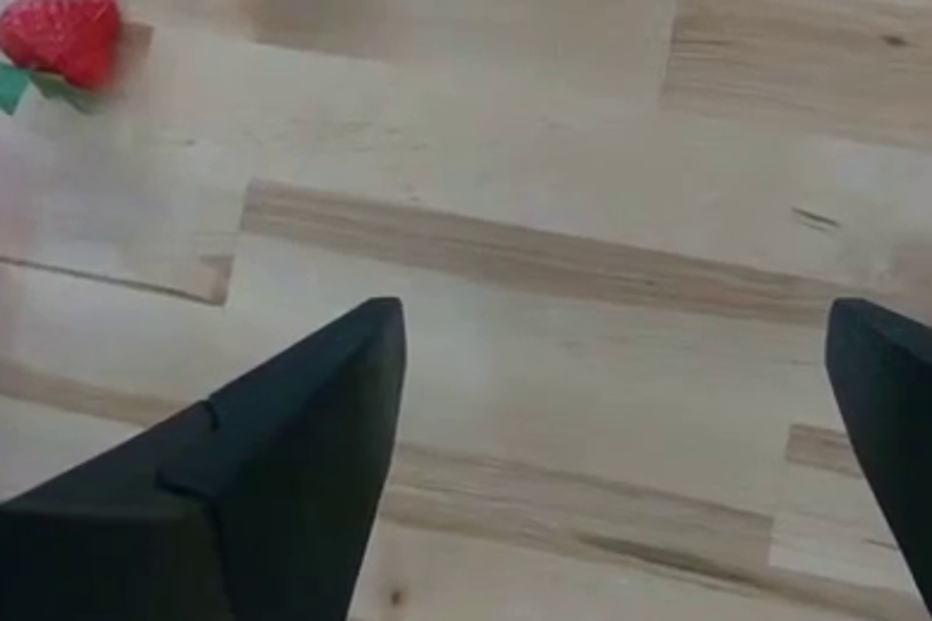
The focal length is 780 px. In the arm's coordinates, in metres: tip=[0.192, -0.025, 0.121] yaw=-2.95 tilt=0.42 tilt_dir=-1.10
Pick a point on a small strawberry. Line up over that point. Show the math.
Small strawberry: at (53, 32)
Going straight down, the gripper lands at: (650, 278)
Gap right in the picture: about -0.185 m
Gap up in the picture: about 0.076 m
Picture right, in the arm's axes = (cos(yaw), sin(yaw)) = (cos(-2.95), sin(-2.95)) = (-0.982, -0.190)
Picture up, in the arm's axes = (-sin(yaw), cos(yaw)) = (0.190, -0.982)
Move = gap right * picture right + gap up * picture up = -0.185 * (-0.982, -0.190) + 0.076 * (0.190, -0.982) = (0.196, -0.039) m
Target = tip + move = (0.192, -0.025) + (0.196, -0.039) = (0.388, -0.064) m
Distance to move = sqrt(0.196^2 + (-0.039)^2) = 0.200 m
Lined up already (within 0.02 m)? 0.200 >= 0.02, so no
